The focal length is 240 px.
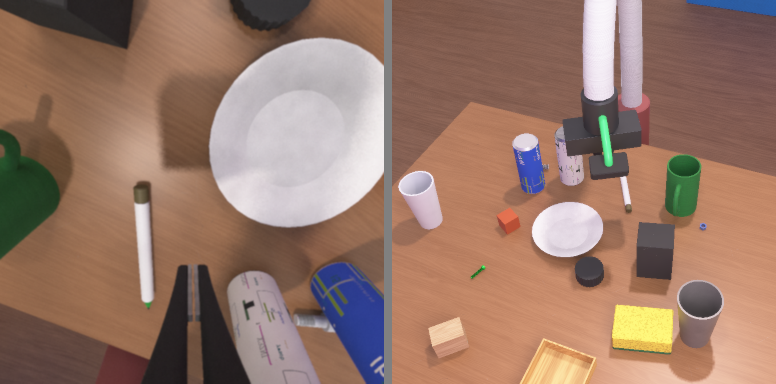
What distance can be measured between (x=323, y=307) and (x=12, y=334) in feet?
4.819

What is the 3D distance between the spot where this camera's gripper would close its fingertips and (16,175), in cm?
15.4

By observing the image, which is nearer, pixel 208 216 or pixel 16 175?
pixel 16 175

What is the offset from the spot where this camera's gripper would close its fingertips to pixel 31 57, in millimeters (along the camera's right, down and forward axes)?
(-121, -140, 56)

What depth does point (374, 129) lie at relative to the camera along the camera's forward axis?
189mm

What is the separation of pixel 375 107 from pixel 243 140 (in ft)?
0.321

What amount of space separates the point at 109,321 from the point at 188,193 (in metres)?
0.188

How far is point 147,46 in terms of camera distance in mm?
180

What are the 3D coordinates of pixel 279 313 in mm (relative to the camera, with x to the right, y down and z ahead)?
(73, 101, 205)

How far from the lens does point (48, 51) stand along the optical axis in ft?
0.594

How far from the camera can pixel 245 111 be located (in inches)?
7.39

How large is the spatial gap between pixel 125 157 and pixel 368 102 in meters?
0.194

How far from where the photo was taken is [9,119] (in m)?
0.199

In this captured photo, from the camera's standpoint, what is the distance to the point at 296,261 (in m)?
0.253

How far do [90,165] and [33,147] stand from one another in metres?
0.050

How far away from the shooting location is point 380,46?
0.180m

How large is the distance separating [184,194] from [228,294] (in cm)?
11.6

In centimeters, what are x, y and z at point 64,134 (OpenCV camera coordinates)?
(-10.7, -4.8, 20.4)

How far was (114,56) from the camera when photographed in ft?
0.598

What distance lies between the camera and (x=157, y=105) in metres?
0.195

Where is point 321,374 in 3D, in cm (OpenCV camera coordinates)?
(16.8, 23.7, 32.0)
